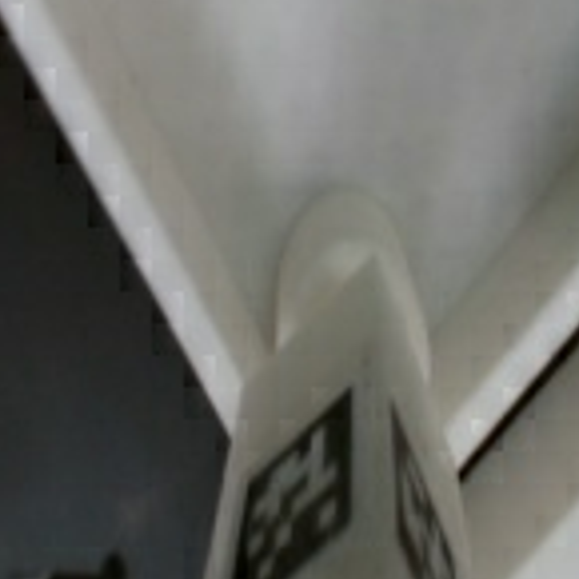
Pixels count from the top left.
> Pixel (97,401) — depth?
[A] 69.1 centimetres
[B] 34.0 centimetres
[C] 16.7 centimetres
[C] 16.7 centimetres
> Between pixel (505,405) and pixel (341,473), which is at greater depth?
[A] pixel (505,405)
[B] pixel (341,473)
[A] pixel (505,405)
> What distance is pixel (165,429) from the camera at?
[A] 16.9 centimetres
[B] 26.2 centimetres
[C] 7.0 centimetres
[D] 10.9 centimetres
[A] 16.9 centimetres
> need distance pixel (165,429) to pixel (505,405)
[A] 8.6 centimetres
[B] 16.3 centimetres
[A] 8.6 centimetres
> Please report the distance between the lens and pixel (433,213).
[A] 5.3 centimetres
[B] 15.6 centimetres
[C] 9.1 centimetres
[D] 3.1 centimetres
[B] 15.6 centimetres
